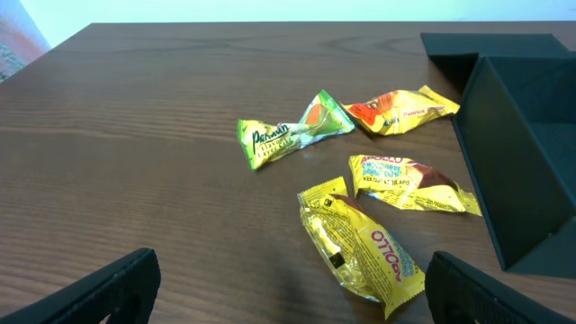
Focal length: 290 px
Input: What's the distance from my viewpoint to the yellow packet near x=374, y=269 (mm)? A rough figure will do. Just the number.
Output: 199
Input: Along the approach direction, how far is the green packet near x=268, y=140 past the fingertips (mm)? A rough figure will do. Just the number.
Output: 202
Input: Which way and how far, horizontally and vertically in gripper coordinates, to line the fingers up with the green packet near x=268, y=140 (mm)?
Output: left: 21, down: 37
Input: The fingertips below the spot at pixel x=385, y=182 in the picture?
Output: yes
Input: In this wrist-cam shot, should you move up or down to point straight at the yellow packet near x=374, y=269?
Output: down
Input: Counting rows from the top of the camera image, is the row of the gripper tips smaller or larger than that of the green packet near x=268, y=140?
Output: larger
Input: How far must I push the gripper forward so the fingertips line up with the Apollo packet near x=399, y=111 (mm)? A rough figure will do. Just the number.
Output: 233
